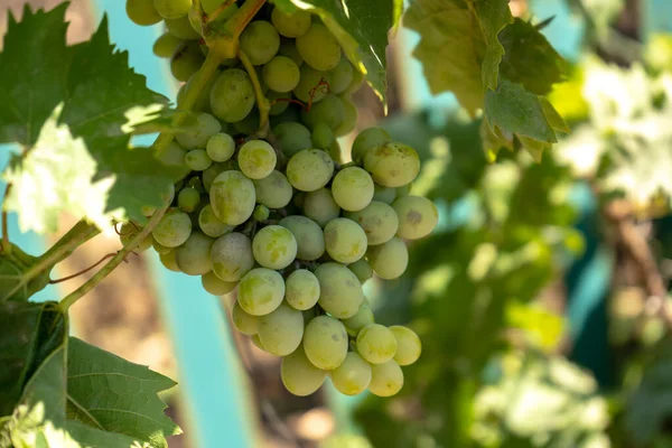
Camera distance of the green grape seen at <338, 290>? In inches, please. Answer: around 16.8 inches
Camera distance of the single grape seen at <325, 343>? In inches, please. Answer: around 16.5 inches
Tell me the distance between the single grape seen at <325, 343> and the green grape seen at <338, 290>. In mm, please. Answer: around 22 millimeters
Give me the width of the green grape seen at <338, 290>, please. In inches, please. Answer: around 0.7 inches
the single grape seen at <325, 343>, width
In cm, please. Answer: around 1.6 centimeters
